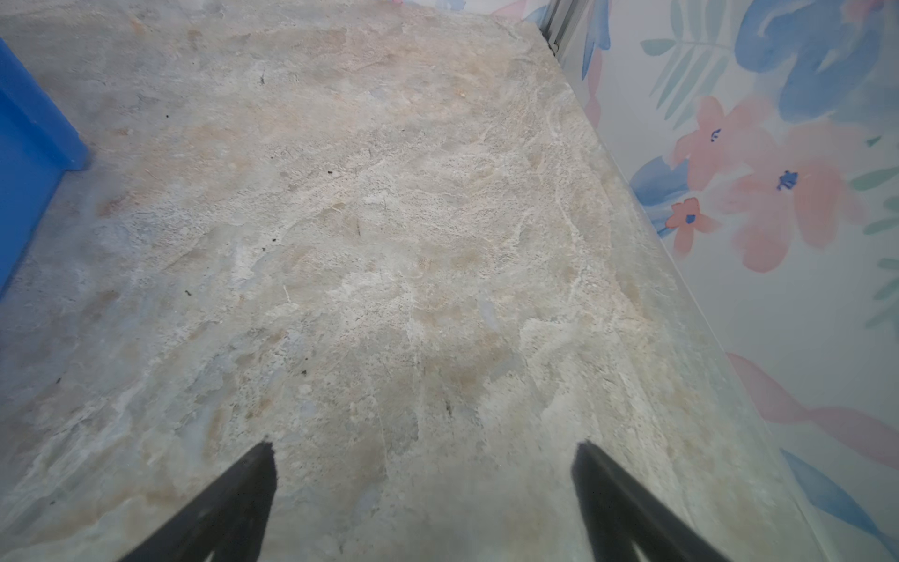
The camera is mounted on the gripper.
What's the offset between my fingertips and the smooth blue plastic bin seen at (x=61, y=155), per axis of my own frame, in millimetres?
left 209, up 66 and forward 133
